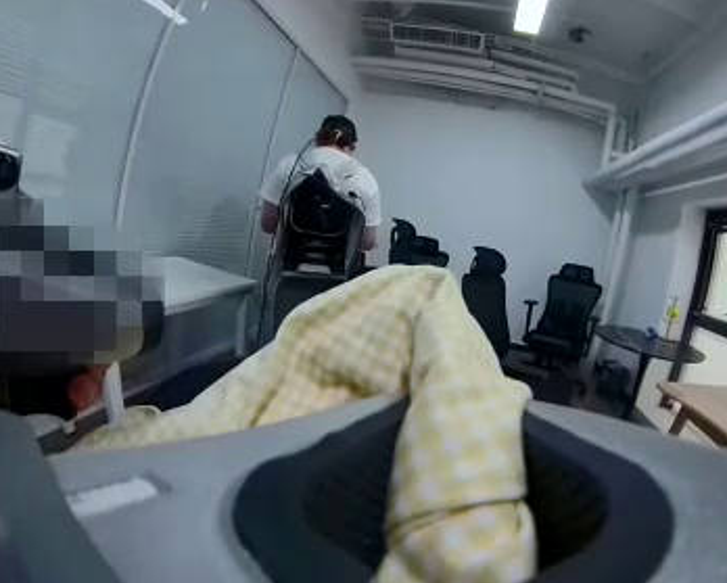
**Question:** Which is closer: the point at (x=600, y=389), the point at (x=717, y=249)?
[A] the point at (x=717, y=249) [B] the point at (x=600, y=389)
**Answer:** A

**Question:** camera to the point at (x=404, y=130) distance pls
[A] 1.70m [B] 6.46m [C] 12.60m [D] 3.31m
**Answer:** D

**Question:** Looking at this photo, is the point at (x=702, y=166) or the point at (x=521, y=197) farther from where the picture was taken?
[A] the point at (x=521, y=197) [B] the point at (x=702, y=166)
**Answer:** A

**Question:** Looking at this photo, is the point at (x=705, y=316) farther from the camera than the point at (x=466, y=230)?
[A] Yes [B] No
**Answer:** B

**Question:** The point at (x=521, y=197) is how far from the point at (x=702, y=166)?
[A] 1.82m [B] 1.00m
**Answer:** A

